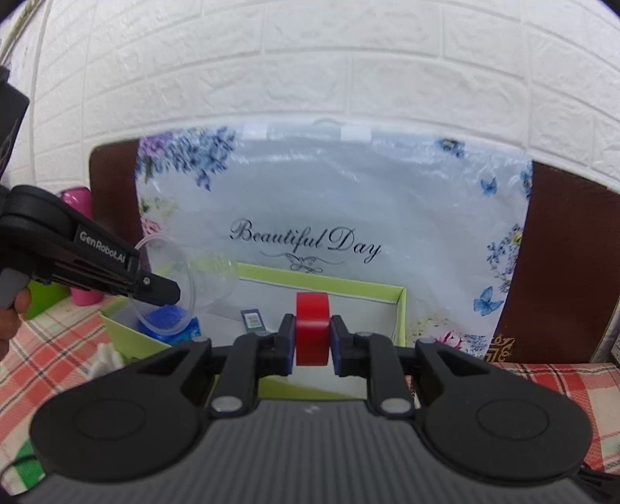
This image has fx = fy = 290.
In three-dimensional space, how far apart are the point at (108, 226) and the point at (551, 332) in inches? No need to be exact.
27 inches.
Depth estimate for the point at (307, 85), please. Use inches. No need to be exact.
11 inches.
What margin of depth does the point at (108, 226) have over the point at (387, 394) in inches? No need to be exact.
14 inches.
